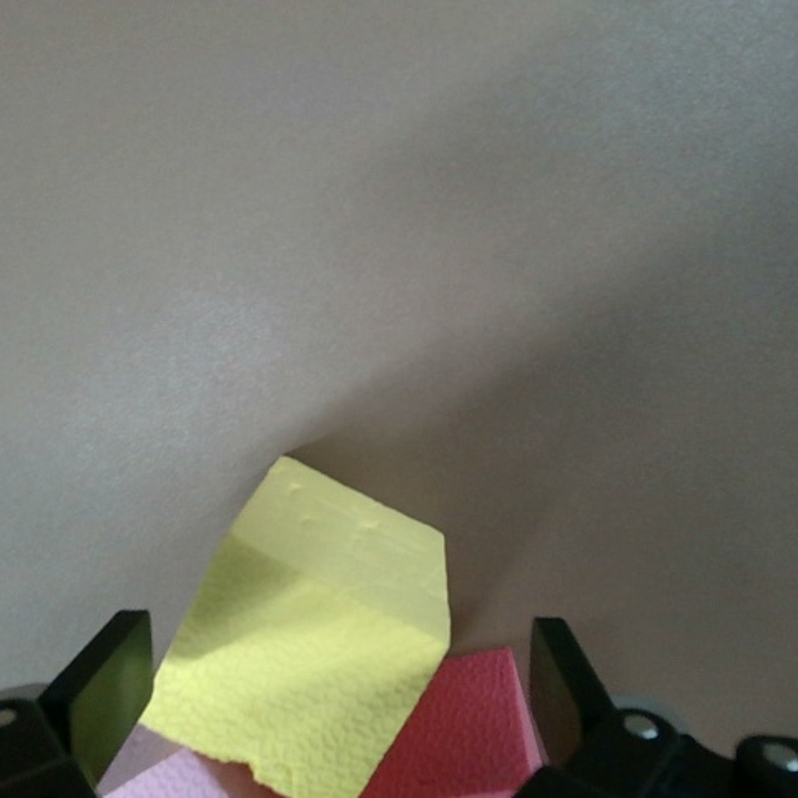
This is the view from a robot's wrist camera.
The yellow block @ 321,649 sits 1.2 cm from the gripper's fingertips.
